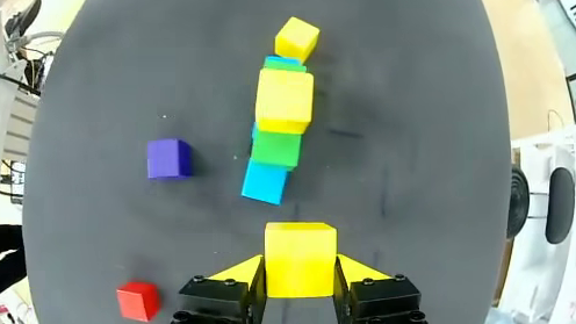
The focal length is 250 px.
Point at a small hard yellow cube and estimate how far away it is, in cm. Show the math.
Position in the image: (299, 247)
Edge pixels: (265, 260), (335, 260)
Size in the image = 335 - 265 = 70 px
Real size ~ 3.0 cm
Distance = focal length * real size / size in the image = 250 * 3.0 / 70 = 10.7 cm
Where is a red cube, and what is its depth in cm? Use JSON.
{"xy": [139, 300], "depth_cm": 15.6}
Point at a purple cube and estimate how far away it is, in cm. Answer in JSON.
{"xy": [170, 157], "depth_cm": 17.3}
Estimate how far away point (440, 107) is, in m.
0.248
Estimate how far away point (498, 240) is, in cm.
24.7
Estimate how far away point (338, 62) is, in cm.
23.3
